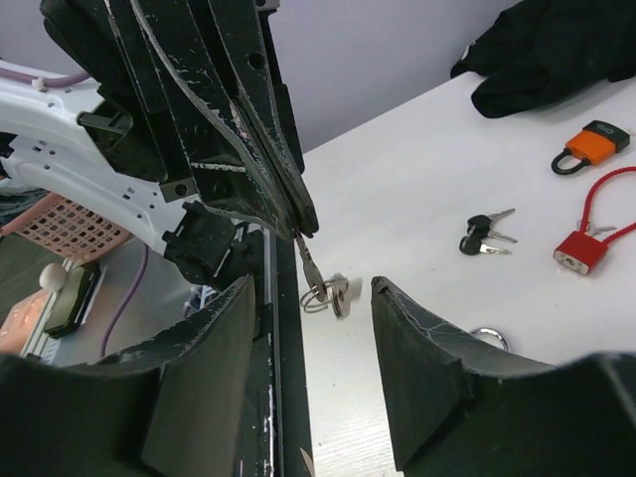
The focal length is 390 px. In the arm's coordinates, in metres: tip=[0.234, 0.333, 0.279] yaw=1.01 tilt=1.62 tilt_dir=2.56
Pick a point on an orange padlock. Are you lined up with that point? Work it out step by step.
Orange padlock: at (601, 139)
Spot straight below the gripper: (452, 450)
Error right in the picture ≈ 0.230 m
Error up in the picture ≈ 0.273 m
Picture right, in the arm's axes = (cos(yaw), sin(yaw)) = (cos(1.01), sin(1.01)) = (0.532, 0.847)
Picture up, in the arm's axes = (-sin(yaw), cos(yaw)) = (-0.847, 0.532)
Move = error right × picture right + error up × picture up = 0.230 × (0.532, 0.847) + 0.273 × (-0.847, 0.532) = (-0.109, 0.340) m
New position = tip + move = (0.234, 0.333) + (-0.109, 0.340) = (0.125, 0.673) m
Distance to move = √((-0.109)² + 0.340²) = 0.357 m
Lined up (within 0.02 m)? 0.357 ≥ 0.02, so no
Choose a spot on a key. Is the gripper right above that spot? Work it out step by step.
Key: at (471, 245)
Spot straight below the gripper: (452, 450)
Error right in the picture ≈ 0.068 m
Error up in the picture ≈ 0.196 m
Picture right, in the arm's axes = (cos(yaw), sin(yaw)) = (cos(1.01), sin(1.01)) = (0.532, 0.847)
Picture up, in the arm's axes = (-sin(yaw), cos(yaw)) = (-0.847, 0.532)
Move = error right × picture right + error up × picture up = 0.068 × (0.532, 0.847) + 0.196 × (-0.847, 0.532) = (-0.130, 0.162) m
New position = tip + move = (0.234, 0.333) + (-0.130, 0.162) = (0.104, 0.495) m
Distance to move = √((-0.130)² + 0.162²) = 0.208 m
Lined up (within 0.02 m)? 0.208 ≥ 0.02, so no
